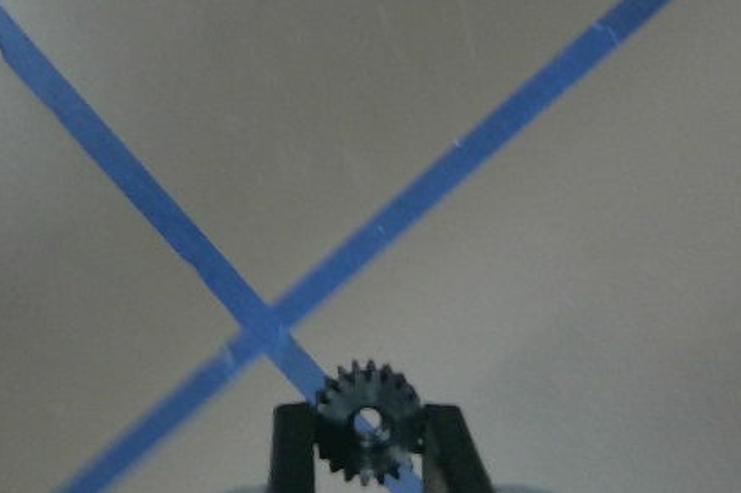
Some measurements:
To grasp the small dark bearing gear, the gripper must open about 0.020 meters.
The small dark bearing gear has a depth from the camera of 0.149 meters.
